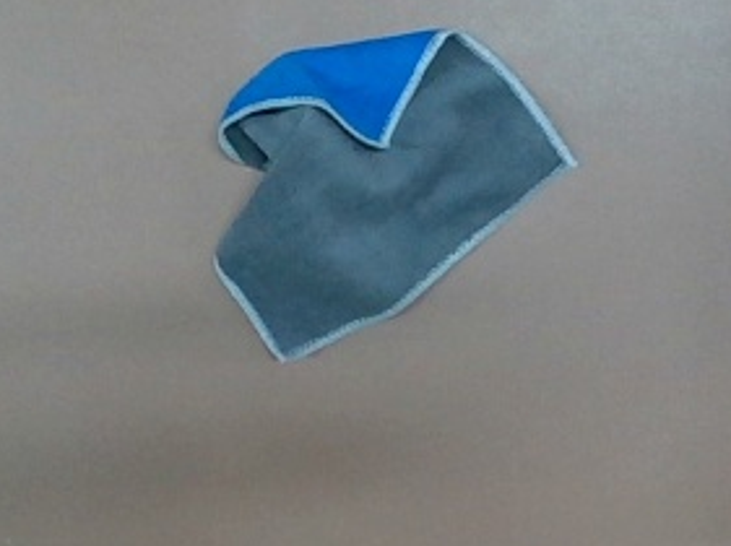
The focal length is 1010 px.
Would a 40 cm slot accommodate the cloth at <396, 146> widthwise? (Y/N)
Y.

